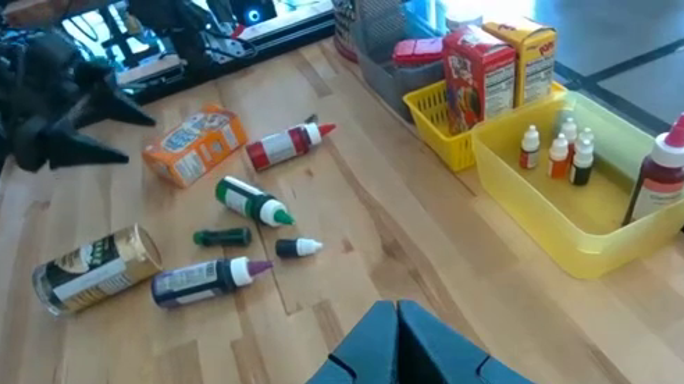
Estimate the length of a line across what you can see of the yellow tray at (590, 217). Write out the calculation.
Actual size ~ 18.9 cm
Edges: (523, 107), (661, 245)
Size in the image = sqrt((661 - 523)**2 + (245 - 107)**2) = 195 px
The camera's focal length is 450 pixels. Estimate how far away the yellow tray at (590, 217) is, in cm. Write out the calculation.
Depth = focal length * actual size / size in the image = 450 * 18.9 / 195 = 43.6 cm
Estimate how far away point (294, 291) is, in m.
0.44
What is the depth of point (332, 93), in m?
0.69
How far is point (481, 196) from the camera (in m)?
0.48
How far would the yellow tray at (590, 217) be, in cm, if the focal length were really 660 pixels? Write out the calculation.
Depth = focal length * actual size / size in the image = 660 * 18.9 / 195 = 64.0 cm
